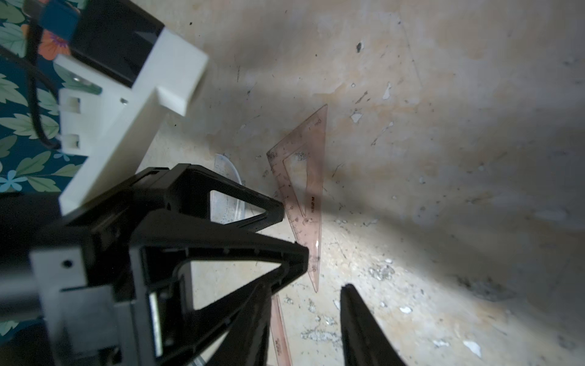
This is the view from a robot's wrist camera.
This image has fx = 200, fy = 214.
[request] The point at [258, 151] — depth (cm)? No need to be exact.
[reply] ~20 centimeters.
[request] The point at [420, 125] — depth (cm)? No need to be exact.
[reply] ~13 centimeters.
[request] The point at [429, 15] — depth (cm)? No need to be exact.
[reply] ~12 centimeters.
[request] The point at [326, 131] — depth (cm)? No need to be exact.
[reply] ~16 centimeters.
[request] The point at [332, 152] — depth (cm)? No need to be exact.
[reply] ~16 centimeters.
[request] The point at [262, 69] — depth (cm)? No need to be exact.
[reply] ~20 centimeters.
